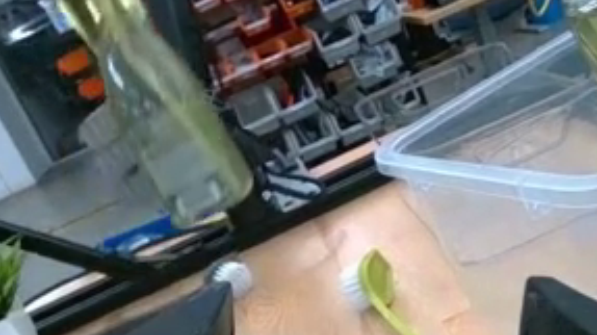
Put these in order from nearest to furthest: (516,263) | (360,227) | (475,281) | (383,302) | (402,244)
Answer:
(516,263), (475,281), (383,302), (402,244), (360,227)

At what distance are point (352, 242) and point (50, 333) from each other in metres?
0.363

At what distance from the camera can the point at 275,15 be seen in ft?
7.830

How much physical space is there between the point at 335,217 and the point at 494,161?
13.55 inches

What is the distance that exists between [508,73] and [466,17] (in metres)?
2.200

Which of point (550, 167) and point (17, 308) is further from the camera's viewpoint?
point (17, 308)

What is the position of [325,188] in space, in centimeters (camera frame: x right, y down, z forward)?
(3.2, 2.5, 78.8)

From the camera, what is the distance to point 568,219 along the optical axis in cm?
27.5

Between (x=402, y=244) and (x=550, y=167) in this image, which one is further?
(x=402, y=244)

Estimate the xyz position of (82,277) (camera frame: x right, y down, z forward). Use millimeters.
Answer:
(-280, 143, 865)

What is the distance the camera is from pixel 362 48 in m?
2.363

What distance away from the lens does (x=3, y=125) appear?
5300 mm

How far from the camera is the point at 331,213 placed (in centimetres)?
76.6

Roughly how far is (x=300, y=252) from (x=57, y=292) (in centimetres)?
34.3

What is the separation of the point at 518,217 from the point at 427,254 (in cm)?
27.6

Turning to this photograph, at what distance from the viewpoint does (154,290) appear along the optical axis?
75.8cm

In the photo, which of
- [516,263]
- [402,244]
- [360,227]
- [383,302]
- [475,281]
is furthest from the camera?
[360,227]

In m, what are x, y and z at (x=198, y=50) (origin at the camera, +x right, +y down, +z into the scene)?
(-0.111, -0.129, 0.751)

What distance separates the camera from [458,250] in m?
0.381

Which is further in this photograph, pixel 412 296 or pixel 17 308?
pixel 17 308

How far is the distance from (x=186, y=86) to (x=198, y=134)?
0.110 ft

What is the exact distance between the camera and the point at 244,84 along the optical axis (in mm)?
2393

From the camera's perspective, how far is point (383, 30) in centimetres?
234.7
